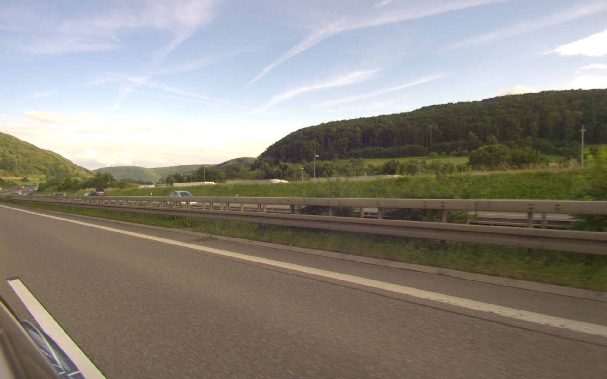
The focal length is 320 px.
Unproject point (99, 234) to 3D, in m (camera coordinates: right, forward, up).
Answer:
(-7.23, 11.45, -1.63)

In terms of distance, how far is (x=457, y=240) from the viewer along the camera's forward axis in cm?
551

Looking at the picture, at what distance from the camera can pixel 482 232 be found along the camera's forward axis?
208 inches

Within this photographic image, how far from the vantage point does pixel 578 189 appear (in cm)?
582

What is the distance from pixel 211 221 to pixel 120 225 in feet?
17.6

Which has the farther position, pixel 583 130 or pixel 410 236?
pixel 583 130

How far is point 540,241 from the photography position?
4.75m

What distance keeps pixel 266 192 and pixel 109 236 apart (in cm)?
2978

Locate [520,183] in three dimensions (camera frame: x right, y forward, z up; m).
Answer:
(16.18, 23.06, 0.38)

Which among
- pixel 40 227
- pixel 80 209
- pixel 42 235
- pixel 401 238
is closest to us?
pixel 401 238

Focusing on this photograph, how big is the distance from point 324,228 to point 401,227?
6.08 ft

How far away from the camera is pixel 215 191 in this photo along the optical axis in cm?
4829

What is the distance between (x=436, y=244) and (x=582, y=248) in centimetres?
236

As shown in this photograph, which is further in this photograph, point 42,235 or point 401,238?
point 42,235

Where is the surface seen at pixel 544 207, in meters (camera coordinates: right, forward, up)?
(3.80, 4.87, -0.29)

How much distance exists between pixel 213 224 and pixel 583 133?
1288 inches

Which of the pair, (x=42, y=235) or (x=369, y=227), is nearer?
(x=369, y=227)

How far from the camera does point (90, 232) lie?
12034mm

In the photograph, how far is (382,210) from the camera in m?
8.11

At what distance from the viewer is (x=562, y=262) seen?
4.81m

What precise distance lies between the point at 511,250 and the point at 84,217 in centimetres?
2144

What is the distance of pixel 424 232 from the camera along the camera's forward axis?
5.86 m

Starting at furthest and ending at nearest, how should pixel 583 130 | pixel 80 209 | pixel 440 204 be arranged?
pixel 583 130 → pixel 80 209 → pixel 440 204
